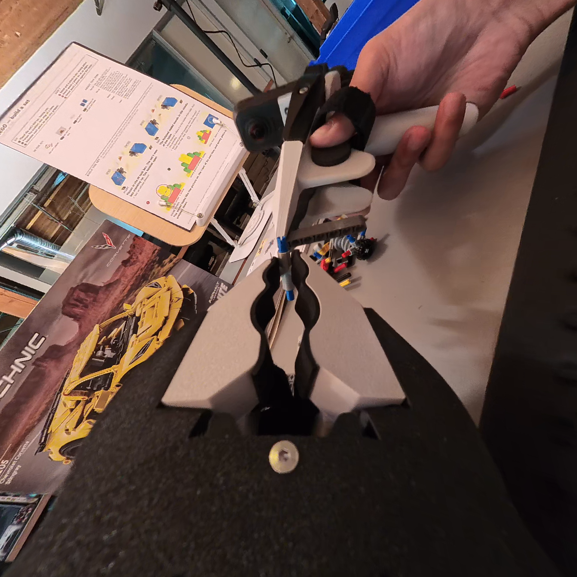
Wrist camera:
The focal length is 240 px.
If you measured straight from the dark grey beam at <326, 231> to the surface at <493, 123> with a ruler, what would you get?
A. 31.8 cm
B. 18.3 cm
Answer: B
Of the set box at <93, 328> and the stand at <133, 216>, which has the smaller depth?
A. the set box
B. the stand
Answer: A
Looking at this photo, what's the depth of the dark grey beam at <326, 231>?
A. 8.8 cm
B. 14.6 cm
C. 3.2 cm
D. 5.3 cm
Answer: B
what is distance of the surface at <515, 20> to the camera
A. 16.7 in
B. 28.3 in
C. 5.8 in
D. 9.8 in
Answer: C
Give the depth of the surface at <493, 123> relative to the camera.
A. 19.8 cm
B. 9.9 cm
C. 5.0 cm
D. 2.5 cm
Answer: A
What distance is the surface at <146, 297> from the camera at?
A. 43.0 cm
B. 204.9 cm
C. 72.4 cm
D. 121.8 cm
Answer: A
